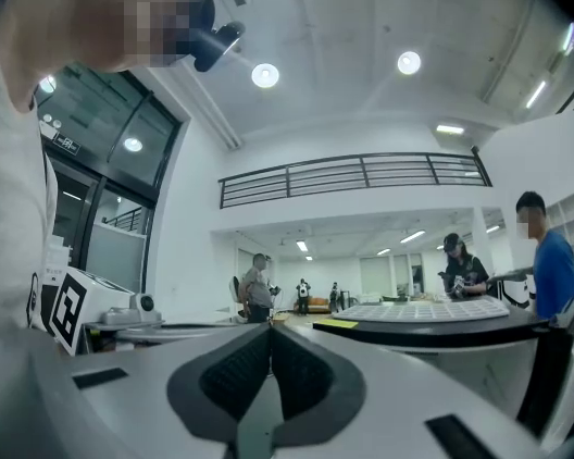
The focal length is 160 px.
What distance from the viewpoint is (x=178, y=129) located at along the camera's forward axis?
2836 mm

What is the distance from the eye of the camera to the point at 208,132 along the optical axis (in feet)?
11.42

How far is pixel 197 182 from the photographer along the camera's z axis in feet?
9.99

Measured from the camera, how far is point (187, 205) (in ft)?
8.95

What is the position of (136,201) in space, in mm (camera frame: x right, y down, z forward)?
(-2391, -492, 2005)

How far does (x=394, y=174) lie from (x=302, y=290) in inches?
230.53

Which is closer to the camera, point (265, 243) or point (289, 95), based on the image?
point (289, 95)

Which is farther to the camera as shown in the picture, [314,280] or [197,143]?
[314,280]

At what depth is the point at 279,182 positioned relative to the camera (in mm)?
3428

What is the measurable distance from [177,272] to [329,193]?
9.936ft

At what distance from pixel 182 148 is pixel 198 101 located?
4.311ft

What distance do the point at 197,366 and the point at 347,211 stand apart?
297.6cm

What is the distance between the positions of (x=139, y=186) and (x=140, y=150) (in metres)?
0.72

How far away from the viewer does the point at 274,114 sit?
3.63 metres

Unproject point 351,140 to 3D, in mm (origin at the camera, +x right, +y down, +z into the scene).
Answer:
(1530, -2090, 3516)

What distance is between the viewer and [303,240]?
422.5cm

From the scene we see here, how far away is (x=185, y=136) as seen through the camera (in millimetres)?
2711

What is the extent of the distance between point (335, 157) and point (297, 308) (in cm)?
657.9

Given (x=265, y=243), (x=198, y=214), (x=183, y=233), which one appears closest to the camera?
(x=183, y=233)

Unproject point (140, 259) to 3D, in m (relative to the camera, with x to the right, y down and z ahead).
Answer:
(-2.236, 0.426, 1.927)

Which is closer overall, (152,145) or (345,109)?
(152,145)

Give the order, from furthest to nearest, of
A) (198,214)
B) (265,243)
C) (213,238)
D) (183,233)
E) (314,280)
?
(314,280)
(265,243)
(213,238)
(198,214)
(183,233)

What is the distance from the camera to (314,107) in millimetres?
3478
